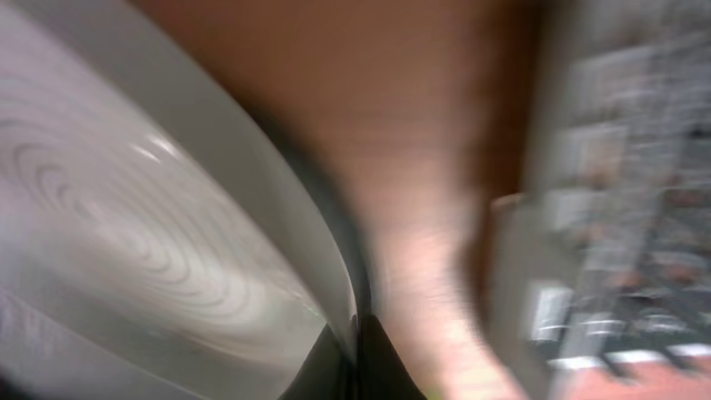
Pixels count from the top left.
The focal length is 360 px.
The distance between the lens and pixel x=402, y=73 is 247 mm.
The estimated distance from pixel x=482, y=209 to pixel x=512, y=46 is 124 mm.
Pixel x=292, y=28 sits 229 mm from the camera.
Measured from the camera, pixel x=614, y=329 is 340 mm away.
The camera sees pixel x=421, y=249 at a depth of 307 mm.
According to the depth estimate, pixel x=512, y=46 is 247 mm from the camera.
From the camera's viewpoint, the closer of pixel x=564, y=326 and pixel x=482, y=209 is pixel x=564, y=326.
